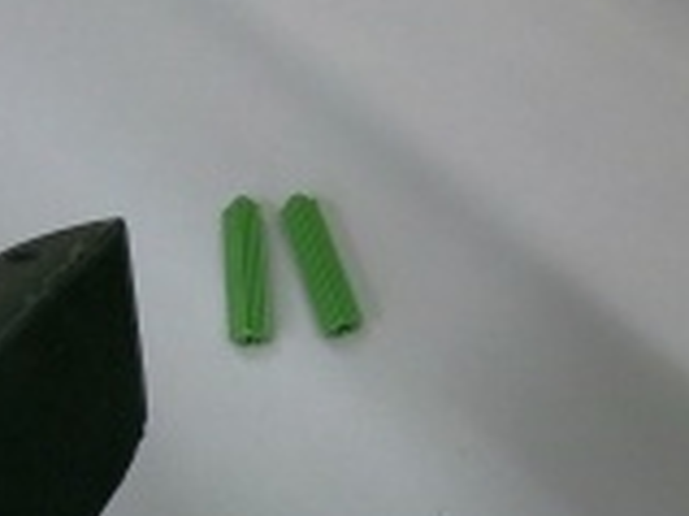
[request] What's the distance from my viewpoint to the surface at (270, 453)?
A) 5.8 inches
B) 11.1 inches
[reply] A) 5.8 inches
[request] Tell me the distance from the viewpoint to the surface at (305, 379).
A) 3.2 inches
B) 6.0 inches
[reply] B) 6.0 inches
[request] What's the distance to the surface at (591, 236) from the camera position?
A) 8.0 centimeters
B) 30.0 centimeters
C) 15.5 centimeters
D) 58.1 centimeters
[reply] C) 15.5 centimeters
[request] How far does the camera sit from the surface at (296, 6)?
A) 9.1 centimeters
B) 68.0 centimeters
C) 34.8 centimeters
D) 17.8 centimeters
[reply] D) 17.8 centimeters
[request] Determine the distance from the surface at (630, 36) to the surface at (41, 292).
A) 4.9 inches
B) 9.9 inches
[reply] A) 4.9 inches
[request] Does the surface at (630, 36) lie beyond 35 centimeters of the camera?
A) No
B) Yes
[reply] A) No
